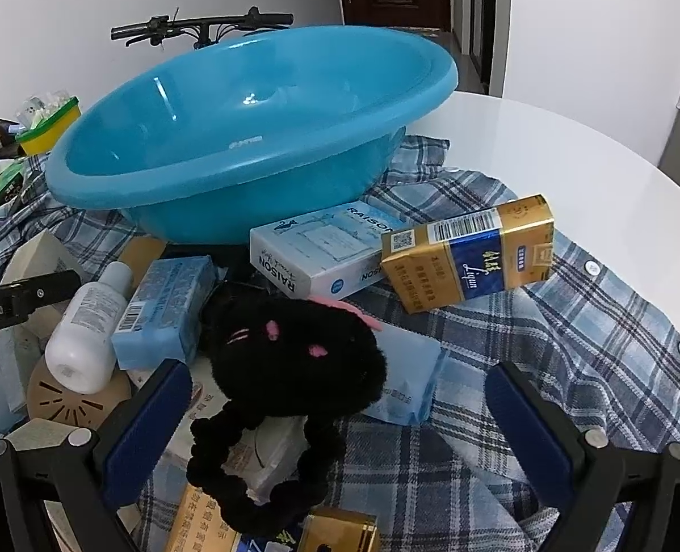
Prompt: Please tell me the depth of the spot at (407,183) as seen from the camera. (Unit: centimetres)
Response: Around 27.1cm.

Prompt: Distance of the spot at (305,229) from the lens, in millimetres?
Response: Around 192mm.

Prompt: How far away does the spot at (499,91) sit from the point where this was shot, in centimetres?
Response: Around 128.8cm.

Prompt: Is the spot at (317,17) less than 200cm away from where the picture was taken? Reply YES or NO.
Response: NO.

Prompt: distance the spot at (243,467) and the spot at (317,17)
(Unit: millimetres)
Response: Around 3284mm.

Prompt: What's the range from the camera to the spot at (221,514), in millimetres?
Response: Around 100mm.

